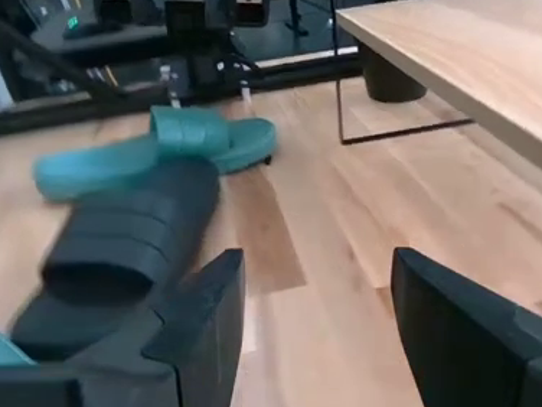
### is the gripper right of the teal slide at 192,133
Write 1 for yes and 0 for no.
1

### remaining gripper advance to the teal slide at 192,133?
37.7 cm forward.

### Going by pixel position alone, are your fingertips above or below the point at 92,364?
Above.

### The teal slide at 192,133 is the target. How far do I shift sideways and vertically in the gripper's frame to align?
10.2 cm left, 6.2 cm down.

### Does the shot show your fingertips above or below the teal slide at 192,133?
Below.

